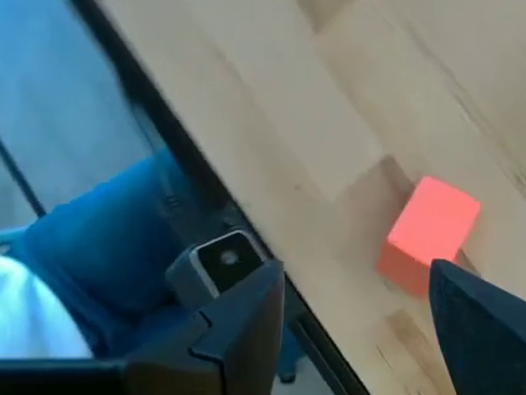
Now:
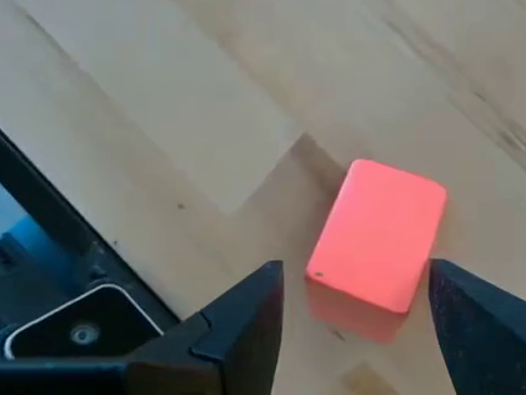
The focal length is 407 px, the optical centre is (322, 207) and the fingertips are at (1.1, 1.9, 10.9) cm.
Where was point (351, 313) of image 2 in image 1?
[402, 270]
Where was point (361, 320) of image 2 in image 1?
[408, 276]
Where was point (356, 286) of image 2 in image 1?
[417, 254]
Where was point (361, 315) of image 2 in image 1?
[409, 272]
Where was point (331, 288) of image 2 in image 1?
[403, 252]
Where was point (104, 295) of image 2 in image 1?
[237, 238]
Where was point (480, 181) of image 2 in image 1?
[497, 202]
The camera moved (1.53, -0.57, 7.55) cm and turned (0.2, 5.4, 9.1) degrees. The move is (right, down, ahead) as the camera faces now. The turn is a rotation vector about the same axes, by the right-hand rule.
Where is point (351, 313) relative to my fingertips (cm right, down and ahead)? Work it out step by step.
In image 1: (402, 270)
Lens distortion: small
With the camera's turn undone = (402, 270) rotated by (-0.2, -5.4, -9.1) degrees = (372, 260)
Parallax in y = 260 - 313 = -53 px
Pixels from centre = 260 - 207 = 53 px
Depth = (focal length * move down - pixels from centre * move ahead) / parallax = (407 * (-0.57) - 53 * 7.55) / (-53) = (-231.99 - 400.15) / (-53) = -632.14 / (-53) = 11.9 cm
Right of the camera = (x - centre x) * depth / focal length = (351 - 322) * 11.9 / 407 = 0.8 cm
Down from the camera = (y - centre y) * depth / focal length = (313 - 207) * 11.9 / 407 = 3.1 cm
From the fingertips = (right, down, depth) - fingertips = (0.8, 3.1, 11.9) - (1.1, 1.9, 10.9) = (-0.3, 1.2, 1.0) cm
Between the fingers? maybe
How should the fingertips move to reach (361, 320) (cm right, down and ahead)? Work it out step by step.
In image 1: (408, 276)
Lens distortion: small
With the camera's turn undone = (408, 276) rotated by (-0.2, -5.4, -9.1) degrees = (379, 265)
Parallax in y = 265 - 320 = -55 px
Pixels from centre = 265 - 207 = 58 px
Depth = (focal length * move down - pixels from centre * move ahead) / parallax = (407 * (-0.57) - 58 * 7.55) / (-55) = (-231.99 - 437.9) / (-55) = -669.89 / (-55) = 12.2 cm
Right of the camera = (x - centre x) * depth / focal length = (361 - 322) * 12.2 / 407 = 1.2 cm
Down from the camera = (y - centre y) * depth / focal length = (320 - 207) * 12.2 / 407 = 3.4 cm
From the fingertips = (right, down, depth) - fingertips = (1.2, 3.4, 12.2) - (1.1, 1.9, 10.9) = (0.1, 1.5, 1.3) cm
Between the fingers? no
